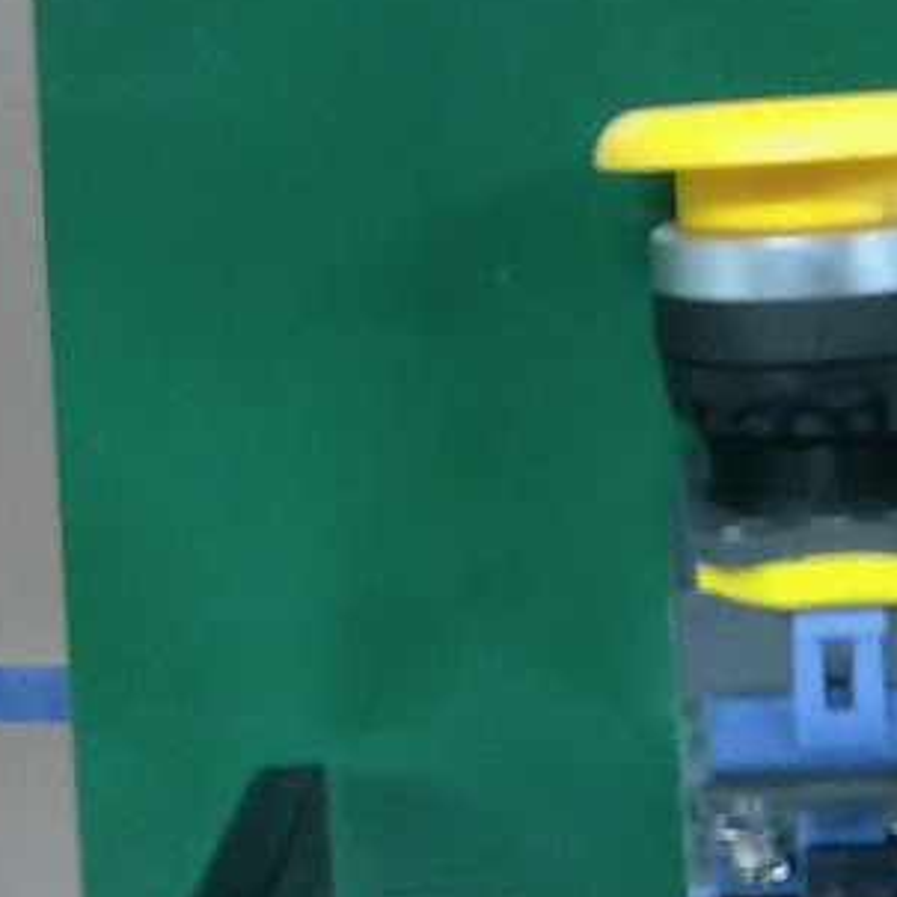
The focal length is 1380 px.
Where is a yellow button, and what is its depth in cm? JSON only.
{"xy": [803, 138], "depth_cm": 12.8}
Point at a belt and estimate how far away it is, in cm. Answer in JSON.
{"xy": [363, 43], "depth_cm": 14.5}
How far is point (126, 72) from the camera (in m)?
0.145
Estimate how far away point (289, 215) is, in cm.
14.8
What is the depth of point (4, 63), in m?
0.218
